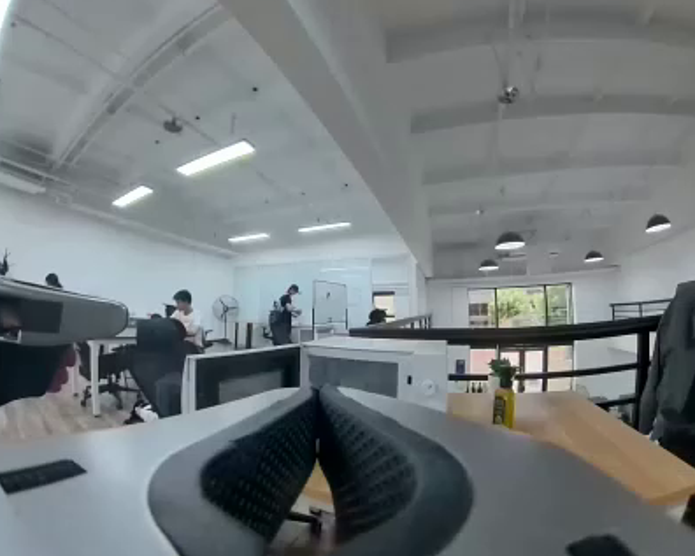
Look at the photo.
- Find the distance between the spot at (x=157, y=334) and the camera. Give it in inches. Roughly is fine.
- about 60 in
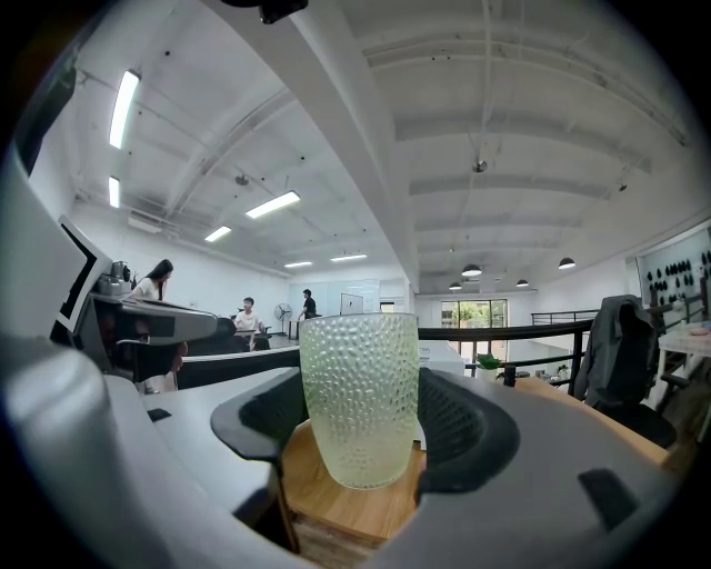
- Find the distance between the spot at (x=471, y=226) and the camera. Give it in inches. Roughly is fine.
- about 204 in
